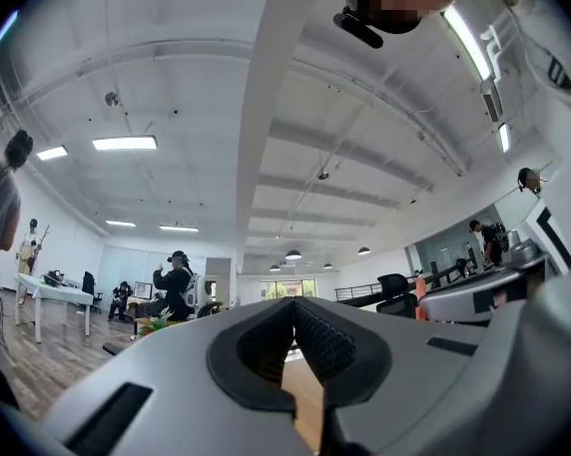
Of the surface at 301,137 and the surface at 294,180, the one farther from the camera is the surface at 294,180.
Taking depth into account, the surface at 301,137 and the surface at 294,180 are 1.4 m apart.
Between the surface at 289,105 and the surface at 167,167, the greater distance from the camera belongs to the surface at 167,167.
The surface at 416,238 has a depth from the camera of 4.9 m.
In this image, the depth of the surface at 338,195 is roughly 4.4 m.
